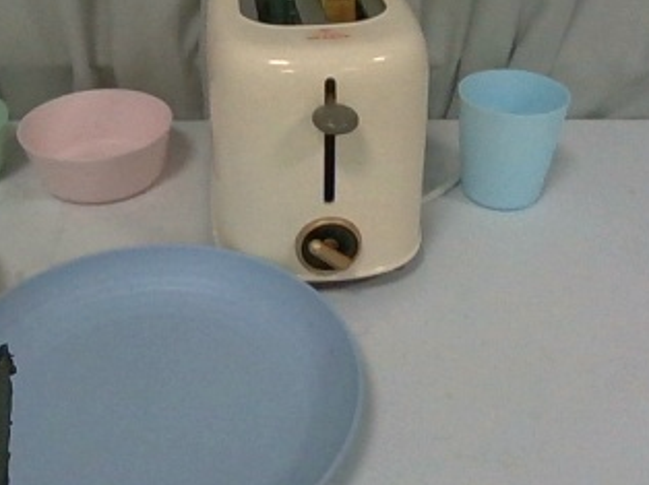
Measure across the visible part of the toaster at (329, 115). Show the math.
Real span ≈ 12.4 cm
Edges: (209, 115), (424, 115)
Apparent span = 424 - 209 = 215 px
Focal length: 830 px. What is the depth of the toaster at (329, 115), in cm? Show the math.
Distance = focal length · real span / apparent span = 830 · 12.4 / 215 = 47.9 cm
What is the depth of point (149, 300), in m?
0.50
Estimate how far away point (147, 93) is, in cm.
66.8
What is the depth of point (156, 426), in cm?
42.0
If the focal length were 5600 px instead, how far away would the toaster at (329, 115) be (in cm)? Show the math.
Distance = focal length · real span / apparent span = 5600 · 12.4 / 215 = 323.0 cm
